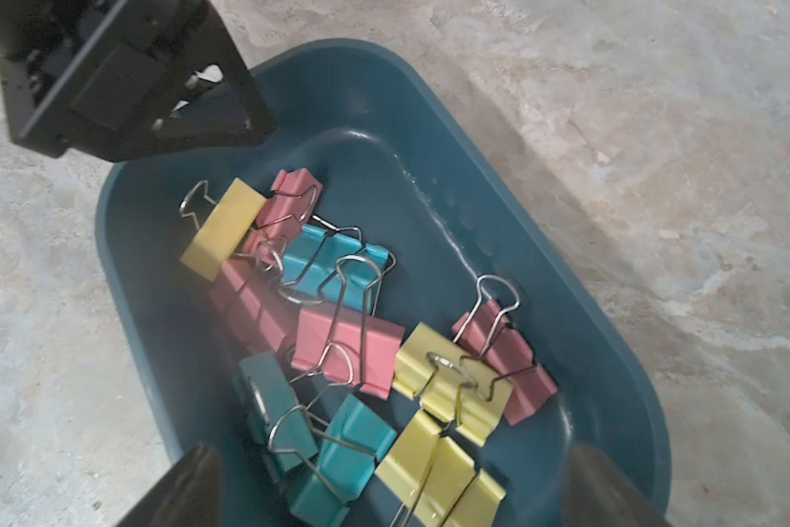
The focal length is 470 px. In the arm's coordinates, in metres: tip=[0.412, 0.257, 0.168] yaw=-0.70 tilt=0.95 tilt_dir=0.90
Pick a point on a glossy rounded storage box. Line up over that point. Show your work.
Glossy rounded storage box: pixel (599, 333)
Spot straight below the gripper: (401, 465)
Offset right in the picture ≈ 0.077 m
Offset up in the picture ≈ 0.043 m
Picture right, in the arm's axes = (cos(yaw), sin(yaw)) = (cos(-0.70), sin(-0.70)) = (0.765, -0.644)
Picture up, in the arm's axes = (-sin(yaw), cos(yaw)) = (0.644, 0.765)
Move = offset right · picture right + offset up · picture up = 0.077 · (0.765, -0.644) + 0.043 · (0.644, 0.765) = (0.087, -0.017) m
Goal = tip + move = (0.412, 0.257) + (0.087, -0.017) = (0.499, 0.240) m
Length of the move = √(0.087² + (-0.017)²) = 0.089 m
Lined up before the move (within 0.02 m)? 0.089 ≥ 0.02, so no
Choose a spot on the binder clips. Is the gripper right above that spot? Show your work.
Binder clips: pixel (350, 348)
Spot straight below the gripper: (401, 465)
Offset right in the picture ≈ -0.026 m
Offset up in the picture ≈ 0.048 m
Picture right, in the arm's axes = (cos(yaw), sin(yaw)) = (cos(-0.70), sin(-0.70)) = (0.765, -0.644)
Picture up, in the arm's axes = (-sin(yaw), cos(yaw)) = (0.644, 0.765)
Move = offset right · picture right + offset up · picture up = -0.026 · (0.765, -0.644) + 0.048 · (0.644, 0.765) = (0.011, 0.053) m
Goal = tip + move = (0.412, 0.257) + (0.011, 0.053) = (0.423, 0.310) m
Length of the move = √(0.011² + 0.053²) = 0.054 m
Lined up (within 0.02 m)? 0.054 ≥ 0.02, so no
